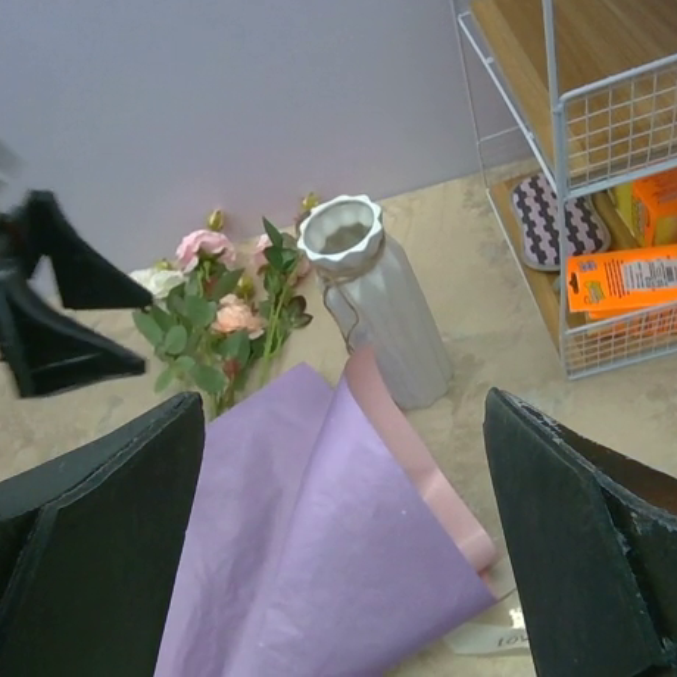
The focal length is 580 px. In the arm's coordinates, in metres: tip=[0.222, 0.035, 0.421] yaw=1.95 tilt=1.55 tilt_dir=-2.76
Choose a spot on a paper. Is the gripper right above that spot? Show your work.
Paper: pixel (321, 567)
Spot straight below the gripper: (530, 662)
Gap right in the picture ≈ -0.128 m
Gap up in the picture ≈ 0.053 m
Picture right, in the arm's axes = (cos(yaw), sin(yaw)) = (cos(1.95), sin(1.95)) = (-0.370, 0.929)
Picture up, in the arm's axes = (-sin(yaw), cos(yaw)) = (-0.929, -0.370)
Move = gap right * picture right + gap up * picture up = -0.128 * (-0.370, 0.929) + 0.053 * (-0.929, -0.370) = (-0.002, -0.139) m
Goal = tip + move = (0.222, 0.035) + (-0.002, -0.139) = (0.220, -0.104) m
Length of the move = sqrt((-0.002)^2 + (-0.139)^2) = 0.139 m
Lined up (within 0.02 m)? 0.139 >= 0.02, so no
